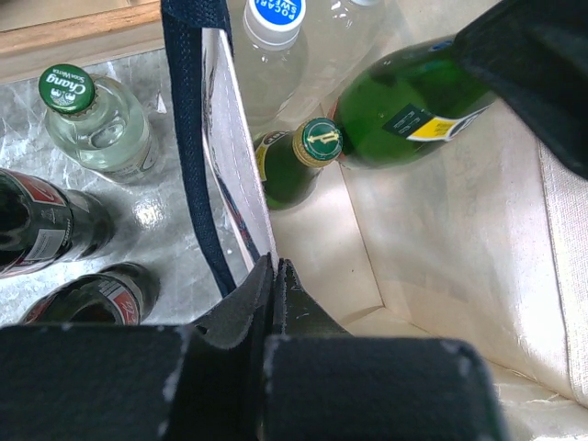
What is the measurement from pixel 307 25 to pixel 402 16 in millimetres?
68

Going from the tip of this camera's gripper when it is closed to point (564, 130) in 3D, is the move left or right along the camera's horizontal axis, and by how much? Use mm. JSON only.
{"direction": "right", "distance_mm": 84}

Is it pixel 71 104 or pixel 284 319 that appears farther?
pixel 71 104

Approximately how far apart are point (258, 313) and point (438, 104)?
0.467ft

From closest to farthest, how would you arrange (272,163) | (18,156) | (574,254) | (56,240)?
(574,254), (56,240), (272,163), (18,156)

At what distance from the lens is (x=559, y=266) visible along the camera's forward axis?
0.187 metres

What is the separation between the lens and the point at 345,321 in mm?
400

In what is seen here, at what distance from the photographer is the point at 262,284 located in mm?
110

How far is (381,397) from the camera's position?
30 mm

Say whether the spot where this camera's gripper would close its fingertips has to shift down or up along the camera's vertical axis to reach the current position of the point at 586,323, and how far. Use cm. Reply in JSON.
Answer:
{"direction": "down", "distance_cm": 3.4}

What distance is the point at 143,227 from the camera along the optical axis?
35.6 cm

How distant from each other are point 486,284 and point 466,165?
80 mm

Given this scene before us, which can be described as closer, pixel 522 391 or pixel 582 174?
pixel 582 174

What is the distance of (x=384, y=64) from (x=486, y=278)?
0.150m

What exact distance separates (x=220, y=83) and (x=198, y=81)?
26mm

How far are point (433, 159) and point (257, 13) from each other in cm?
15.0

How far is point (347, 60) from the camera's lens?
0.260 metres

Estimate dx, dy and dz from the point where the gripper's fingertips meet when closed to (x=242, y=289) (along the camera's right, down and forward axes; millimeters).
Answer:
(-9, 2, -44)

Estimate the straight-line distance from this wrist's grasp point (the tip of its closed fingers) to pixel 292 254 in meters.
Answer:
0.242

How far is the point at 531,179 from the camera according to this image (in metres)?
0.182

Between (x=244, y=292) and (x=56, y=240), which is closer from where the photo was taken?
(x=244, y=292)

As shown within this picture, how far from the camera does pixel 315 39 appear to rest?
9.50 inches

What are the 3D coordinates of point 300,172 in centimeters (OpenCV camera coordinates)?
(0.5, -3.2, 23.1)

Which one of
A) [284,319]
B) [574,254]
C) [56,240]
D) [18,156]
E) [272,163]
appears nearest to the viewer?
[284,319]

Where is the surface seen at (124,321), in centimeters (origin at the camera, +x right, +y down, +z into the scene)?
(-10.4, 6.0, 22.0)

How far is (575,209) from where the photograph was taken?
17.3 centimetres

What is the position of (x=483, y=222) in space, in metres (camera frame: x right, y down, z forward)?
(0.117, 0.000, 0.220)
